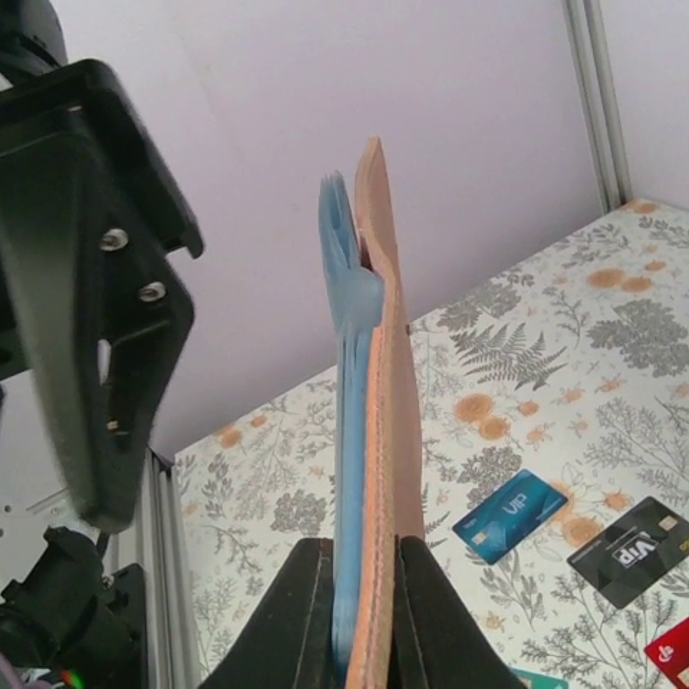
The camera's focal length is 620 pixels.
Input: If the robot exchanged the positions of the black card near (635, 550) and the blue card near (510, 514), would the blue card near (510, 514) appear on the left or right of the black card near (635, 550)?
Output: right
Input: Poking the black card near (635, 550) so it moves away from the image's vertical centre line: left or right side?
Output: left
